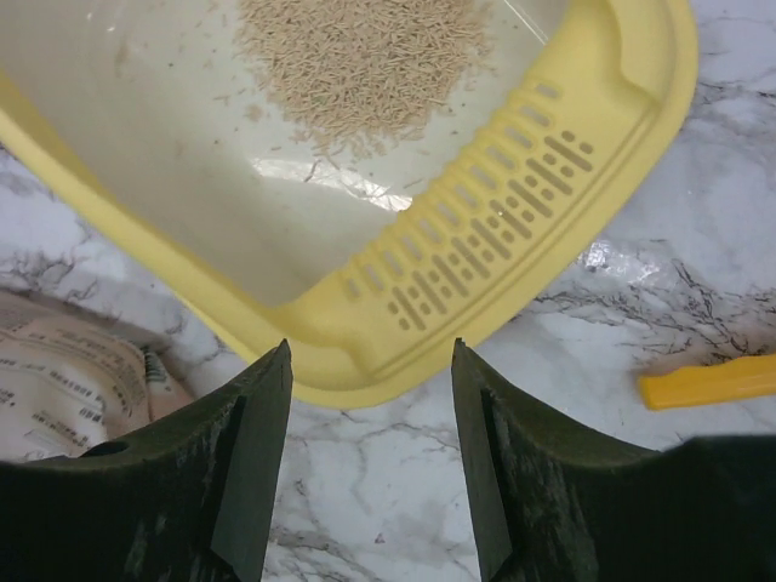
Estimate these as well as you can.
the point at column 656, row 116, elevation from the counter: 0.09 m
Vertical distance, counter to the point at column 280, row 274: 0.00 m
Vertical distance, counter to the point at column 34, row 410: 0.12 m
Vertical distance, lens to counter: 0.32 m
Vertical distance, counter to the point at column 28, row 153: 0.14 m
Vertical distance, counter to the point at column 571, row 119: 0.09 m
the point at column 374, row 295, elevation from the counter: 0.09 m
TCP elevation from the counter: 0.18 m
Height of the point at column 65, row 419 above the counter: 0.11 m
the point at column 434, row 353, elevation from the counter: 0.09 m
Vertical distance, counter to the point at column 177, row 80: 0.00 m
